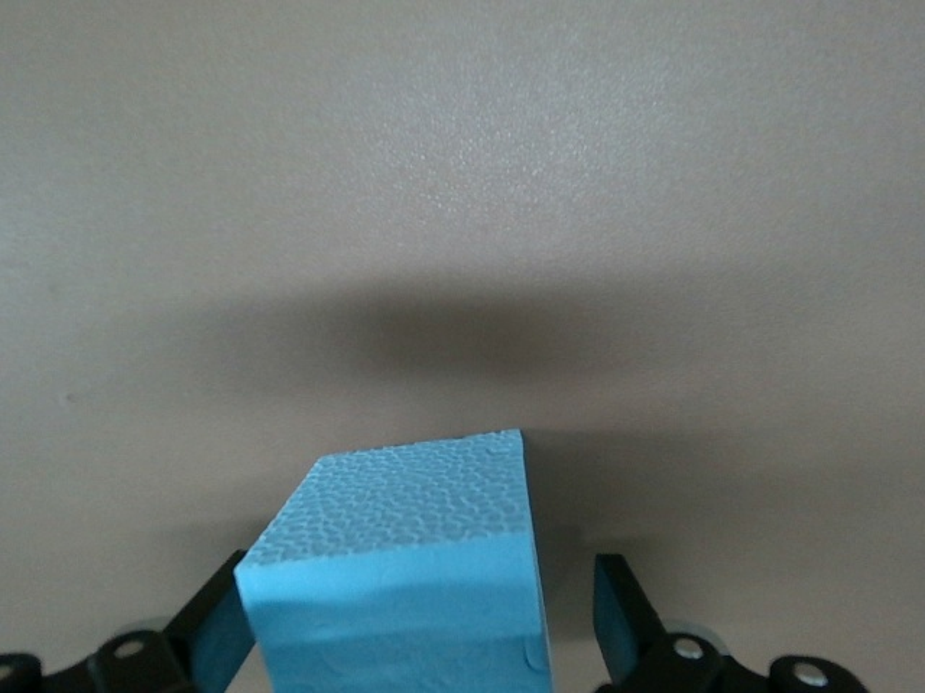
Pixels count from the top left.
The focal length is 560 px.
Straight-line range from the fingertips to the blue block: 6 cm.
